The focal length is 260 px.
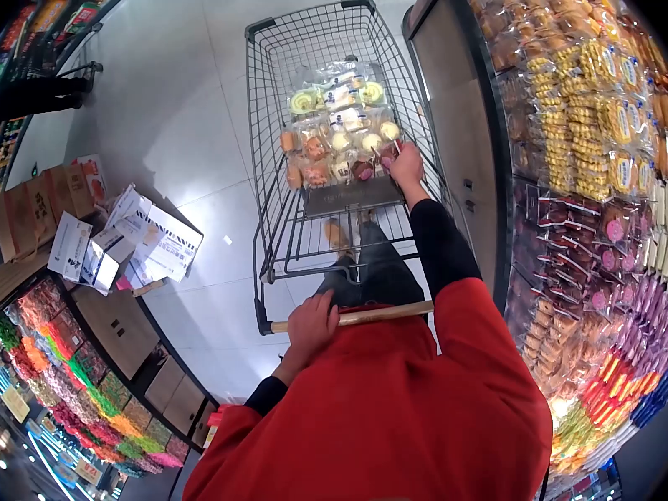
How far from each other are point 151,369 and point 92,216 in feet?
4.844

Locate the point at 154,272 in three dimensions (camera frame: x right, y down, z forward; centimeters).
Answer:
(-135.3, 15.2, 160.5)

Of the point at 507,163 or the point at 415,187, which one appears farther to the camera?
the point at 507,163

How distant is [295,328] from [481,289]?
372mm

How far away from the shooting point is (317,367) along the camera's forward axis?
42.0 centimetres

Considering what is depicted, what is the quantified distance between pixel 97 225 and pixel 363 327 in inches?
72.46

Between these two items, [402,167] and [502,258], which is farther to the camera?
[502,258]

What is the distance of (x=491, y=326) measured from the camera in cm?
25.8

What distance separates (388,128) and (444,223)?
0.457m

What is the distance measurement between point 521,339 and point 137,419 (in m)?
2.478

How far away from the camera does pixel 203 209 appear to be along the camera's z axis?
4.941 feet

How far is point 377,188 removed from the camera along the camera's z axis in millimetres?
758

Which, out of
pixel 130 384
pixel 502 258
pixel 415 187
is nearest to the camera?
pixel 415 187

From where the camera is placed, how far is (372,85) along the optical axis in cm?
73.9

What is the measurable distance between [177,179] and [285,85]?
1.094 m

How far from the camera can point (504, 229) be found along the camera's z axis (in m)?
0.677

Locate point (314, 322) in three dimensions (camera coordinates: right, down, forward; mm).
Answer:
(-40, 149, 518)

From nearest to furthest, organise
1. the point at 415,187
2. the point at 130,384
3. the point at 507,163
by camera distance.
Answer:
the point at 415,187, the point at 507,163, the point at 130,384

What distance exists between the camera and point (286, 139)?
758mm

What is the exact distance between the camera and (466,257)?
1.200 feet

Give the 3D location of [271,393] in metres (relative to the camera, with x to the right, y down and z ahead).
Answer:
(-0.123, 0.284, 0.445)

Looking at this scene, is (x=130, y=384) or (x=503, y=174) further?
(x=130, y=384)

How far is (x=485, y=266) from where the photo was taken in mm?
890
